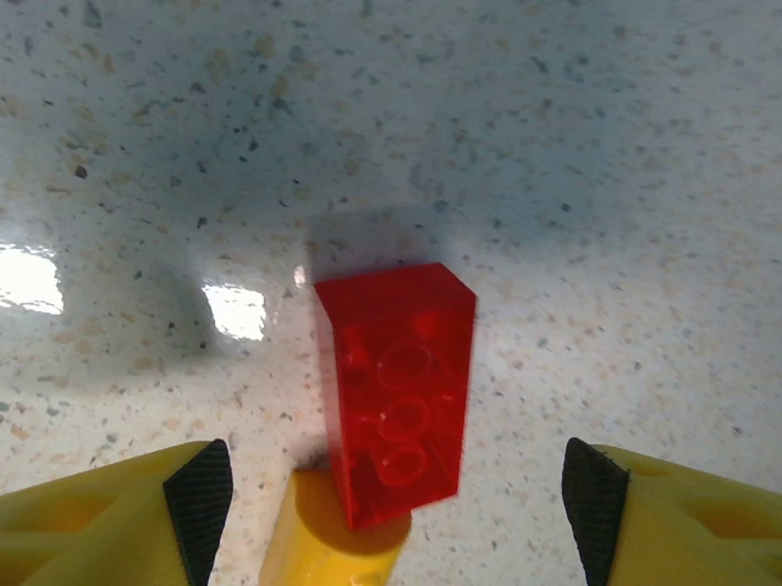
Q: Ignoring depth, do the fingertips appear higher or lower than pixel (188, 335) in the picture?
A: lower
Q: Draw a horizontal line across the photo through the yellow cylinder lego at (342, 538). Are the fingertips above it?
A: yes
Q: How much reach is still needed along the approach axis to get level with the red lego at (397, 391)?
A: 1.7 centimeters
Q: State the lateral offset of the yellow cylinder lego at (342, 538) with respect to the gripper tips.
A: left by 1.4 centimeters
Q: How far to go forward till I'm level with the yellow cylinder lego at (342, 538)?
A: 1.1 centimeters
